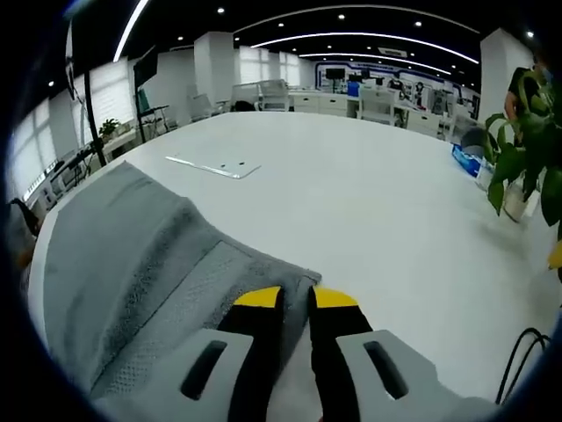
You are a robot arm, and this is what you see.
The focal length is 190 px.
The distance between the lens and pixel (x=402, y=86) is 3.908 m.
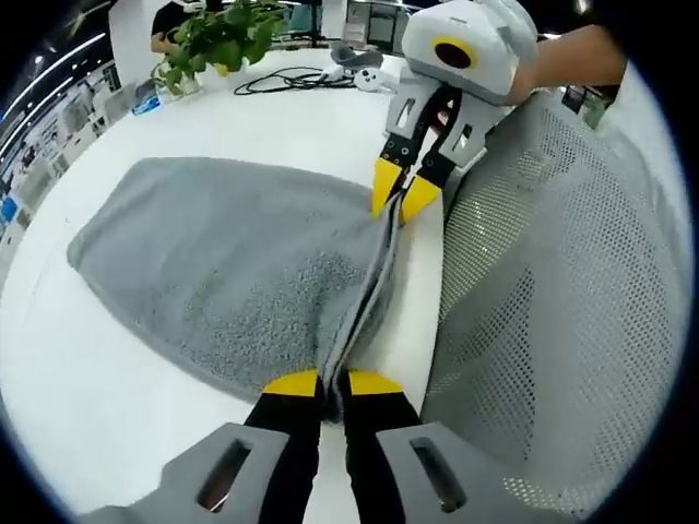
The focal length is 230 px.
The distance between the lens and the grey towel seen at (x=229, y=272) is 0.145 m.
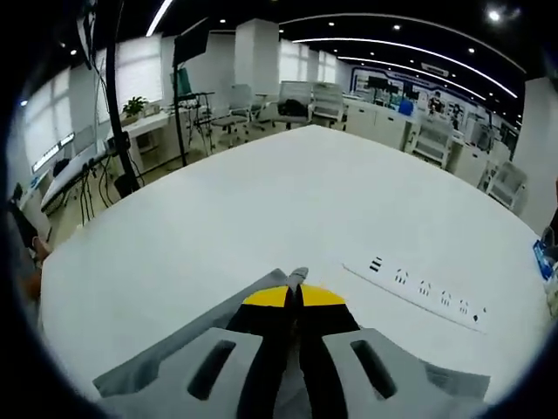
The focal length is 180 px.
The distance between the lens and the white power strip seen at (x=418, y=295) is 0.176 m.
